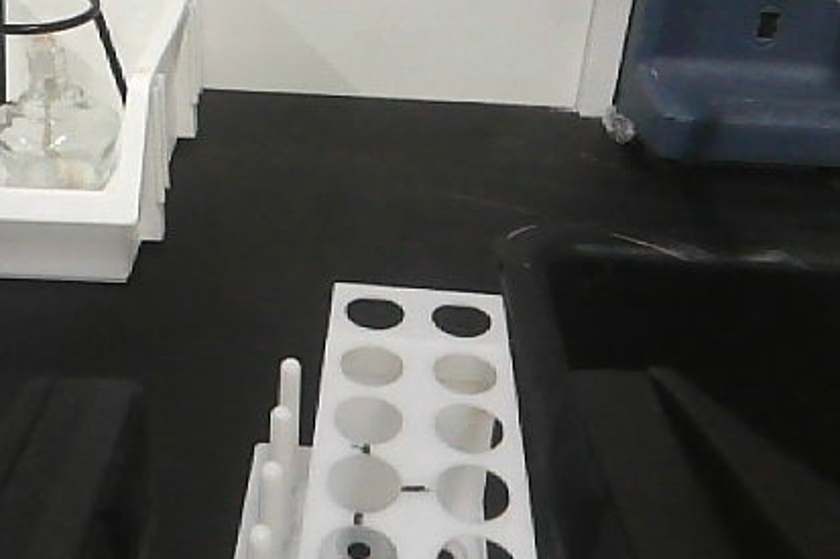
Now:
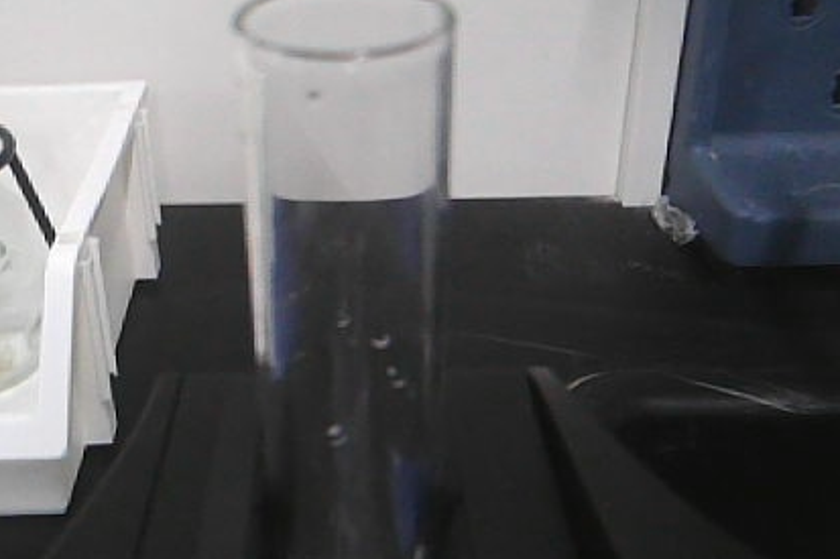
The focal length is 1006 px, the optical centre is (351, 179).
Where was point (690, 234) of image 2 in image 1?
[629, 135]
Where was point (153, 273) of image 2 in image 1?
[192, 133]
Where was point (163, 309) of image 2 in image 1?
[199, 161]
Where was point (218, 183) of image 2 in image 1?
[247, 71]
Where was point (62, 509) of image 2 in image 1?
[123, 279]
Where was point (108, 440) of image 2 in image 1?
[159, 238]
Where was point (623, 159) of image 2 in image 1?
[583, 77]
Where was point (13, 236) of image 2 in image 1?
[90, 84]
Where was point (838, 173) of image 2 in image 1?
[754, 91]
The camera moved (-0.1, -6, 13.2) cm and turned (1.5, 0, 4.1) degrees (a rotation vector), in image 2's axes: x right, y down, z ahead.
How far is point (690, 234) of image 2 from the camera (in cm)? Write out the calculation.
Same point in image 1: (629, 135)
Lens distortion: small
Without the rotation = (629, 135) rotated by (-1.5, 0, -4.1) degrees = (626, 142)
Shift in y = 142 - 234 = -92 px
Pixels from centre = 142 - 179 = -37 px
Depth = (focal length · move down - pixels from centre · move ahead) / shift = (1006 · (-6) - (-37) · 13.2) / (-92) = (-6036 - (-488.4)) / (-92) = -5547.6 / (-92) = 60.3 cm
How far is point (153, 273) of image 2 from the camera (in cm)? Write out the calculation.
Same point in image 1: (192, 133)
Lens distortion: small
Without the rotation = (192, 133) rotated by (-1.5, 0, -4.1) degrees = (190, 171)
Shift in y = 171 - 273 = -102 px
Pixels from centre = 171 - 179 = -8 px
Depth = (focal length · move down - pixels from centre · move ahead) / shift = (1006 · (-6) - (-8) · 13.2) / (-102) = (-6036 - (-105.6)) / (-102) = -5930.4 / (-102) = 58.1 cm
